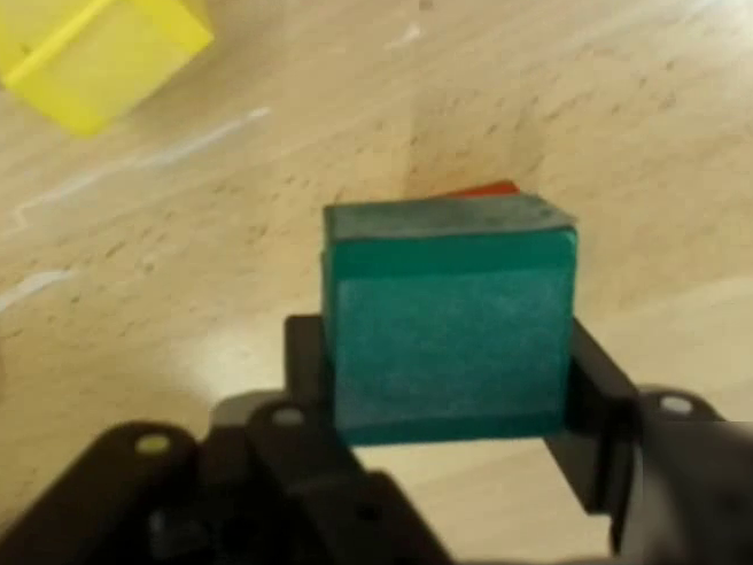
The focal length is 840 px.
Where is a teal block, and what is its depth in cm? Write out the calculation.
Location: (452, 332)
Edges: (324, 325), (573, 313)
Apparent size = sqrt((573 - 324)**2 + (325 - 313)**2) = 249 px
Actual size ~ 4.4 cm
Distance from the camera = focal length * actual size / apparent size = 840 * 4.4 / 249 = 14.8 cm
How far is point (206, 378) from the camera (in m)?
0.268
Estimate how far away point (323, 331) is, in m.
0.159
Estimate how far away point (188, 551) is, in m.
0.116
